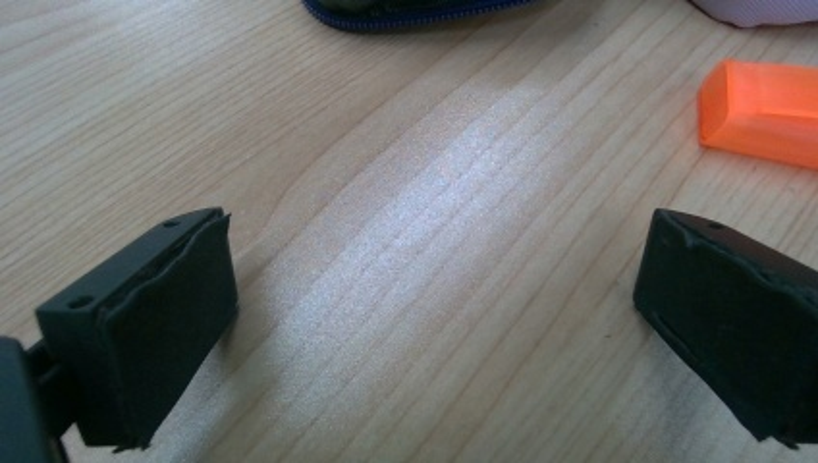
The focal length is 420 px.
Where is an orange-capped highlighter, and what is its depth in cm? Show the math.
Location: (757, 97)
Opposite edges: (756, 154), (763, 64)
Size in the image = sqrt((763 - 756)**2 + (154 - 64)**2) = 90 px
Actual size ~ 2.3 cm
Depth = focal length * actual size / size in the image = 420 * 2.3 / 90 = 10.7 cm
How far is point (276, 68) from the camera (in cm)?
12.4
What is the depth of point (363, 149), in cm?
11.3
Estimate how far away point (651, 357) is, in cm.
9.2
